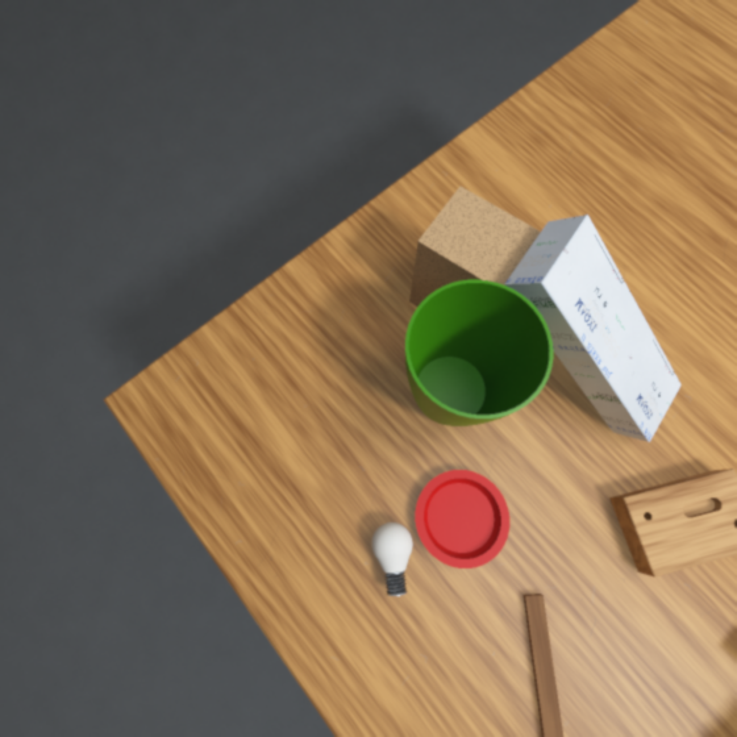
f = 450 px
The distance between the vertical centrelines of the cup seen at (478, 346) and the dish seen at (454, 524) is 0.077 m.
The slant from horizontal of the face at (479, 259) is 0 degrees.
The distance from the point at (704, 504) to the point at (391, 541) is 0.181 m.
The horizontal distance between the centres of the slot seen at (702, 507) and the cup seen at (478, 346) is 0.153 m.
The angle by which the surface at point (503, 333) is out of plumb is 6 degrees.
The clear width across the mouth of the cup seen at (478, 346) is 0.063 m.
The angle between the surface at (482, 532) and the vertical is 89 degrees.
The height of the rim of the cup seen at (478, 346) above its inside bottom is 0.084 m.
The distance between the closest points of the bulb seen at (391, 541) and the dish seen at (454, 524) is 0.005 m.
